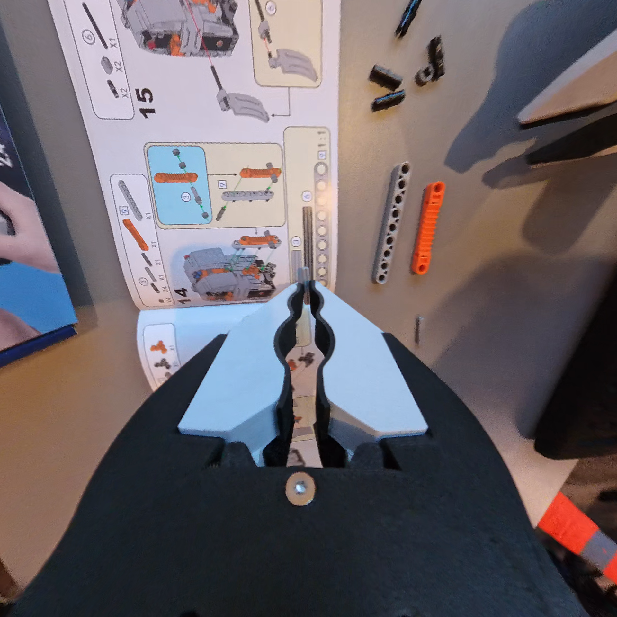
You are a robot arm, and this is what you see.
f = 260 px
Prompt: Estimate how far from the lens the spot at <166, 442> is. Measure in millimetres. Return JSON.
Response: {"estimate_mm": 62}

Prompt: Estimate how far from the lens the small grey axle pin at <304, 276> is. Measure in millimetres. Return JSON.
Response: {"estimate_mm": 151}

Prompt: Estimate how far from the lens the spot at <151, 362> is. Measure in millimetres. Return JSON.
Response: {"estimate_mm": 160}

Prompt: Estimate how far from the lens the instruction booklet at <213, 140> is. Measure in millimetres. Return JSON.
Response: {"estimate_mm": 134}

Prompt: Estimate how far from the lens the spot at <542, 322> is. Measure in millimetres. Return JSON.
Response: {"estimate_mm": 209}

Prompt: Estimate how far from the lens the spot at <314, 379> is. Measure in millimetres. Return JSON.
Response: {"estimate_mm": 190}

